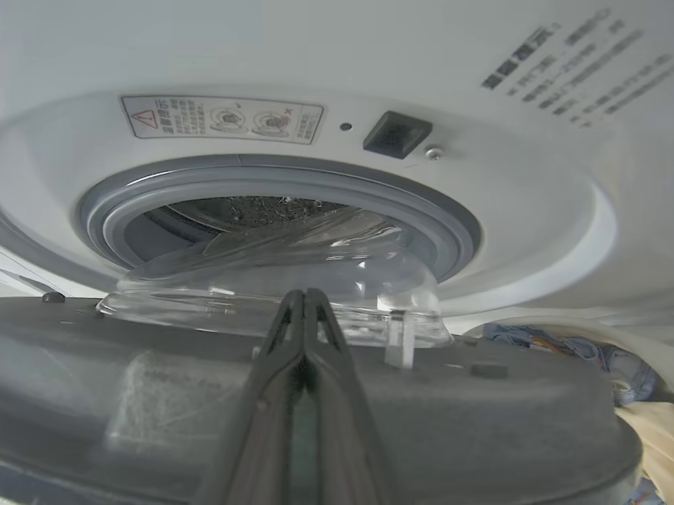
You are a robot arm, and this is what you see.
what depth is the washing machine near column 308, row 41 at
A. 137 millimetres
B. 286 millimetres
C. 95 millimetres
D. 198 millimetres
C. 95 millimetres
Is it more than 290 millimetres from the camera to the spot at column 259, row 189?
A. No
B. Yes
A. No
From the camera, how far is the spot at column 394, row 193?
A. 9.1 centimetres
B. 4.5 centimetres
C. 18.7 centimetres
C. 18.7 centimetres
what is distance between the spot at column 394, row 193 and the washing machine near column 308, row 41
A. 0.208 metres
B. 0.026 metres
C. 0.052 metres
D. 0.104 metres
D. 0.104 metres
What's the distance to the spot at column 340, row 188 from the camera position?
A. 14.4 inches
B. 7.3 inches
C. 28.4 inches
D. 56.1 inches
B. 7.3 inches
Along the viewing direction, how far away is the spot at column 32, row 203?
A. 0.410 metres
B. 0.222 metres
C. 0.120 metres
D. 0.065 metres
B. 0.222 metres
